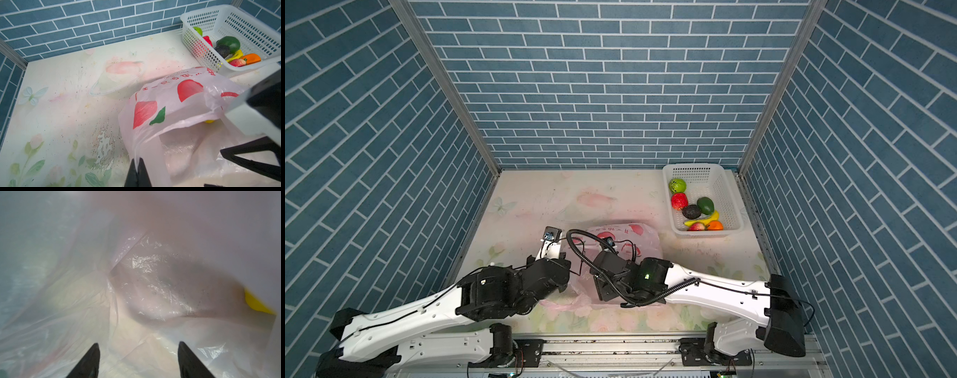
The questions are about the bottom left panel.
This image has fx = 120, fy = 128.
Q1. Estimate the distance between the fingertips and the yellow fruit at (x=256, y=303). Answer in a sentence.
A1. Measured at the fingertips, my distance to the yellow fruit at (x=256, y=303) is 23.2 cm.

